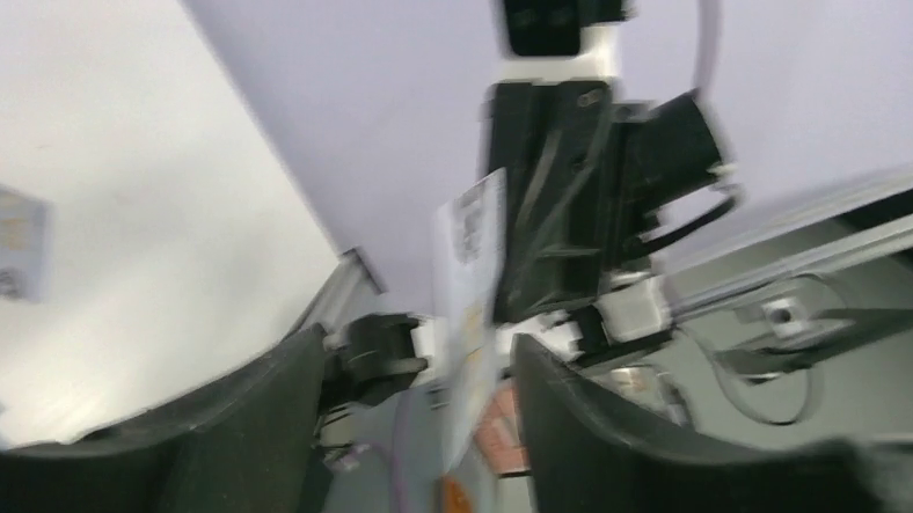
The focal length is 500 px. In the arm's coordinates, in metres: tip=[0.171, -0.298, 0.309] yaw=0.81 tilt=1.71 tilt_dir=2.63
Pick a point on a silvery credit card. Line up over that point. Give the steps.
Silvery credit card: pixel (5, 232)
Going straight down, the gripper lands at: (417, 339)
Offset right in the picture ≈ -0.087 m
Offset up in the picture ≈ 0.188 m
Picture right, in the arm's axes = (cos(yaw), sin(yaw)) = (cos(0.81), sin(0.81)) = (0.689, 0.724)
Picture up, in the arm's axes = (-sin(yaw), cos(yaw)) = (-0.724, 0.689)
Move = offset right × picture right + offset up × picture up = -0.087 × (0.689, 0.724) + 0.188 × (-0.724, 0.689) = (-0.196, 0.067) m
Target = tip + move = (0.171, -0.298) + (-0.196, 0.067) = (-0.025, -0.231) m
Distance to move = √((-0.196)² + 0.067²) = 0.207 m
Lined up to begin with (within 0.02 m)? 0.207 ≥ 0.02, so no
